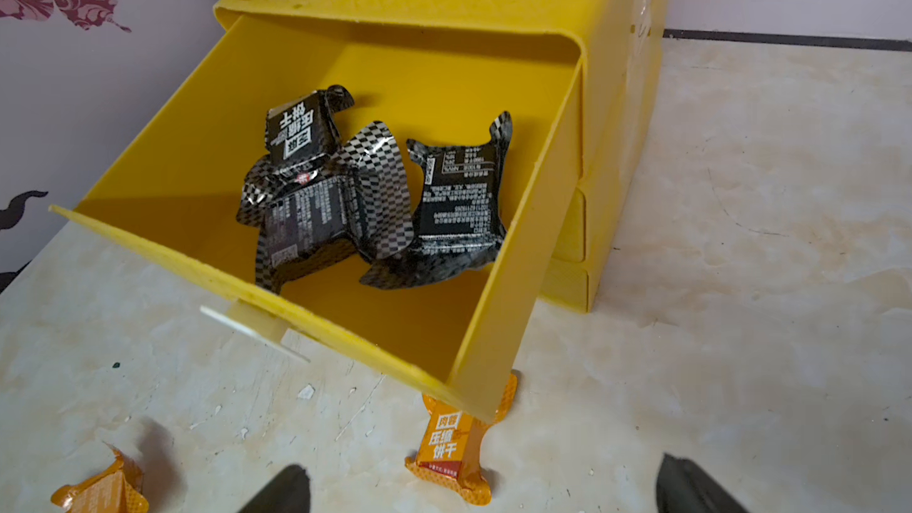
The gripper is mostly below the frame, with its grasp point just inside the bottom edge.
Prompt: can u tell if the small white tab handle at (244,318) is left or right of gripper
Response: Left.

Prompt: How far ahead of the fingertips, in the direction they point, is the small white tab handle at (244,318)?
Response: About 0.053 m, forward only.

